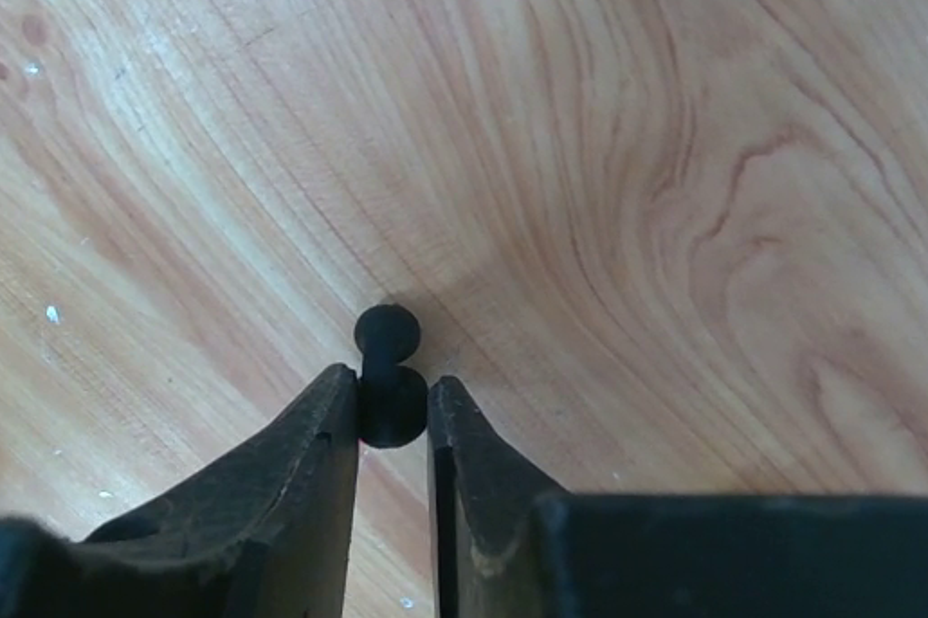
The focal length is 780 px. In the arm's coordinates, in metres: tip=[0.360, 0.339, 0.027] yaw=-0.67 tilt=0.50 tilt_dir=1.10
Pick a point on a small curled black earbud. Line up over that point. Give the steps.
Small curled black earbud: at (393, 388)
Spot straight below the gripper: (390, 382)
Error right in the image ≈ 0.001 m
Error up in the image ≈ 0.000 m
Image right, in the arm's axes = (cos(yaw), sin(yaw)) = (cos(-0.67), sin(-0.67)) = (0.784, -0.621)
Image up, in the arm's axes = (-sin(yaw), cos(yaw)) = (0.621, 0.784)
Move = error right * image right + error up * image up = 0.001 * (0.784, -0.621) + 0.000 * (0.621, 0.784) = (0.001, -0.001) m
New position = tip + move = (0.360, 0.339) + (0.001, -0.001) = (0.361, 0.338) m
Length of the move = sqrt(0.001^2 + (-0.001)^2) = 0.001 m
Lined up before the move (within 0.02 m)? 0.001 < 0.02, so yes
